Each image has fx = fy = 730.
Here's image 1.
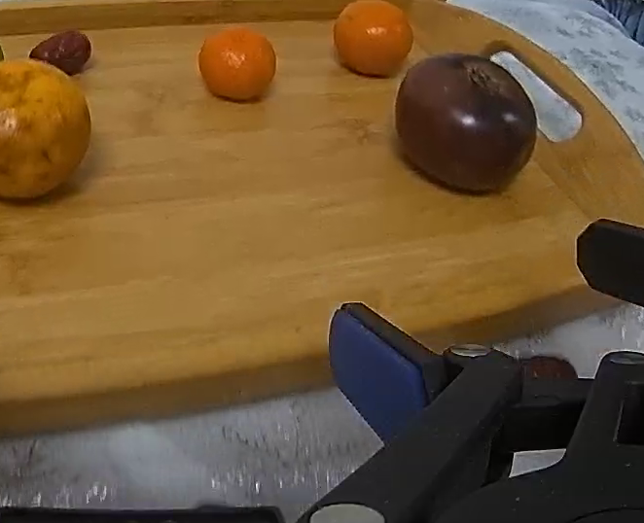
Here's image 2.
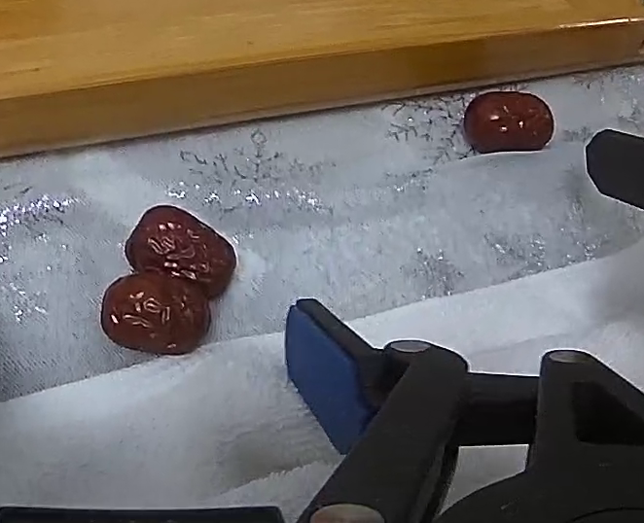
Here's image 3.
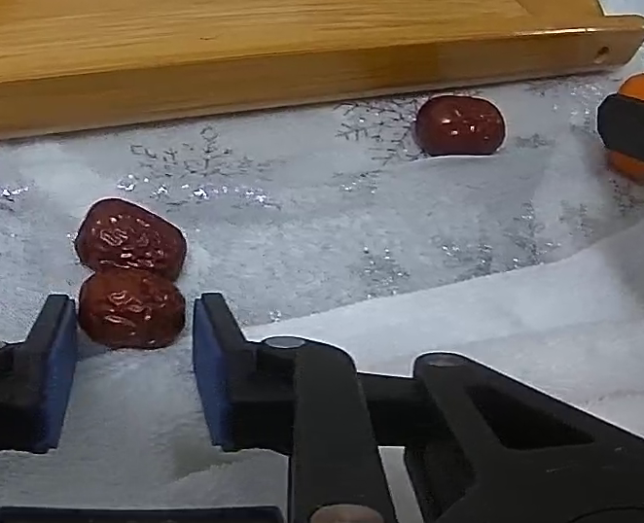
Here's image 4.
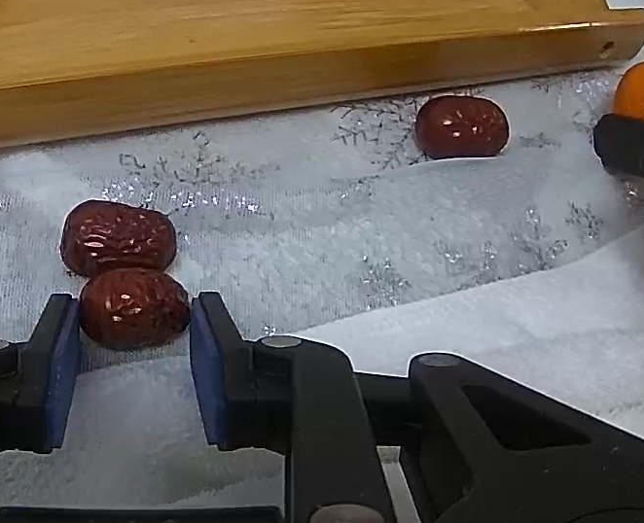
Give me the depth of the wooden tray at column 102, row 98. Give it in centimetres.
18.7 centimetres
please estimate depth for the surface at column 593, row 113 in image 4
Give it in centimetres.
26.8 centimetres
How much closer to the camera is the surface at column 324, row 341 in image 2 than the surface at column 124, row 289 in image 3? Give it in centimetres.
3.0 centimetres
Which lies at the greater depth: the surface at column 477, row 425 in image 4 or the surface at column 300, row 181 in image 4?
the surface at column 300, row 181 in image 4
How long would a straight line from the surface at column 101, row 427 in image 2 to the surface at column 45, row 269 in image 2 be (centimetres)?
4.7 centimetres
